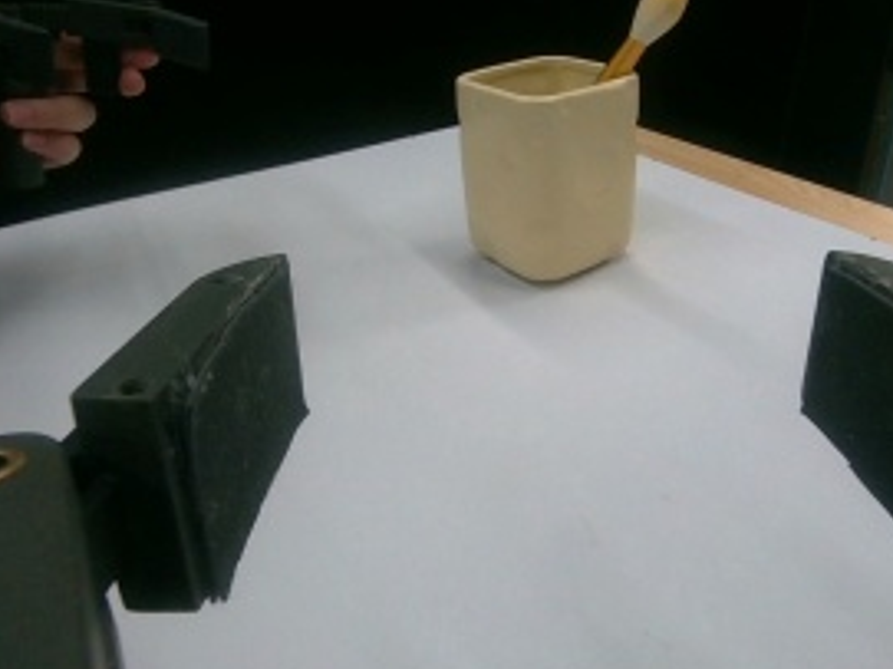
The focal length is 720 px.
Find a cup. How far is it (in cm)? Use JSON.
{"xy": [545, 120], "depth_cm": 36.4}
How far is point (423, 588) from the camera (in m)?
0.243
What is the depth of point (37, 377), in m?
0.366
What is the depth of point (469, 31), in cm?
95.0
